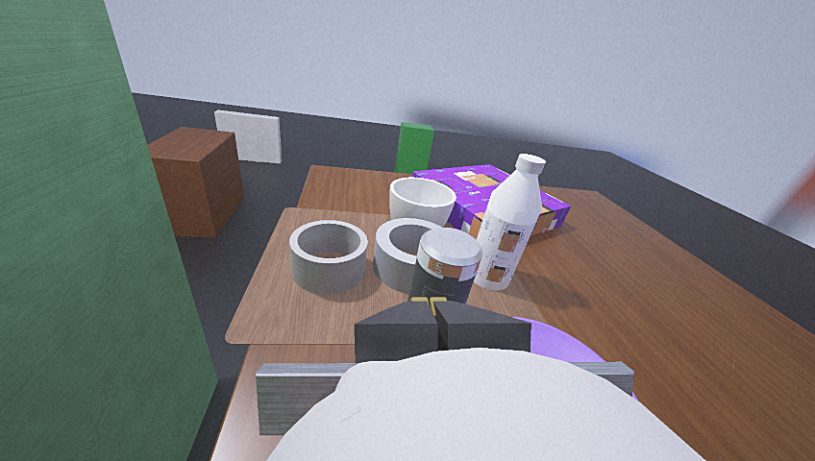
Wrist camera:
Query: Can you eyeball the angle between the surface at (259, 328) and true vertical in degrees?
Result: 90
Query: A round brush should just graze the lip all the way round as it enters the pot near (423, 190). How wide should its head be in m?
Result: 0.10
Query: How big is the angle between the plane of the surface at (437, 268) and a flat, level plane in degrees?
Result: 90
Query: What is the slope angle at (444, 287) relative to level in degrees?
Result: 90
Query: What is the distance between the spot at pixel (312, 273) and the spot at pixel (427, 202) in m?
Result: 0.27
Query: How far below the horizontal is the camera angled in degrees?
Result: 31
